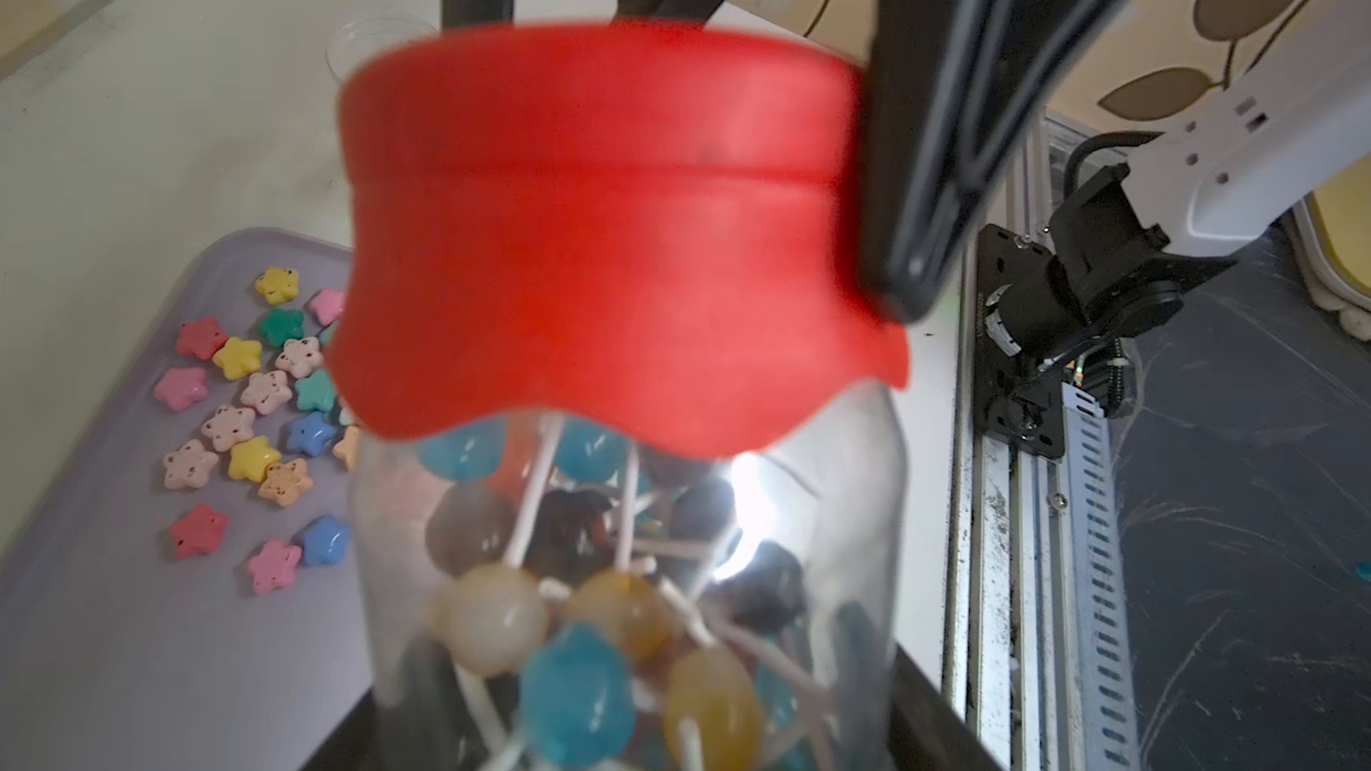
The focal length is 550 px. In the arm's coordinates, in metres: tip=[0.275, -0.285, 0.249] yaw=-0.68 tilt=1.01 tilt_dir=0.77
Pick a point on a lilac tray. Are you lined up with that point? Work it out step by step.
Lilac tray: at (132, 695)
Spot straight below the gripper: (573, 667)
Error right in the picture ≈ -0.200 m
Error up in the picture ≈ -0.011 m
Picture right, in the arm's axes = (cos(yaw), sin(yaw)) = (cos(-0.68), sin(-0.68)) = (0.778, -0.629)
Picture up, in the arm's axes = (-sin(yaw), cos(yaw)) = (0.629, 0.778)
Move = error right × picture right + error up × picture up = -0.200 × (0.778, -0.629) + (-0.011) × (0.629, 0.778) = (-0.163, 0.117) m
New position = tip + move = (0.275, -0.285) + (-0.163, 0.117) = (0.112, -0.168) m
Length of the move = √((-0.163)² + 0.117²) = 0.201 m
Lined up (within 0.02 m)? 0.201 ≥ 0.02, so no
